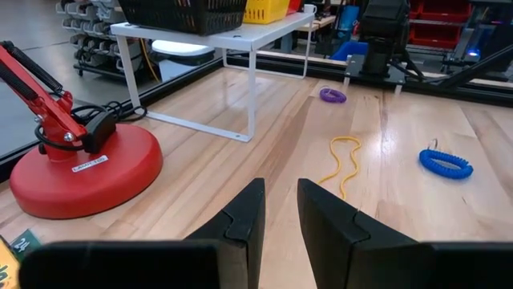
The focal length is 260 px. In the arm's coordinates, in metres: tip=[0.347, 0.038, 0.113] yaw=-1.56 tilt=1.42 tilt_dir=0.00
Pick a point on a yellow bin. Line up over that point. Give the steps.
Yellow bin: at (269, 13)
Spot straight below the gripper: below the image
Error right in the image ≈ 0.005 m
Error up in the image ≈ 0.342 m
Image right, in the arm's axes = (cos(yaw), sin(yaw)) = (cos(-1.56), sin(-1.56)) = (0.011, -1.000)
Image up, in the arm's axes = (-sin(yaw), cos(yaw)) = (1.000, 0.011)
Move = error right × image right + error up × image up = 0.005 × (0.011, -1.000) + 0.342 × (1.000, 0.011) = (0.342, -0.001) m
Goal = tip + move = (0.347, 0.038) + (0.342, -0.001) = (0.689, 0.037) m
Length of the move = √(0.342² + (-0.001)²) = 0.342 m
Already lined up (within 0.02 m)? 0.342 ≥ 0.02, so no
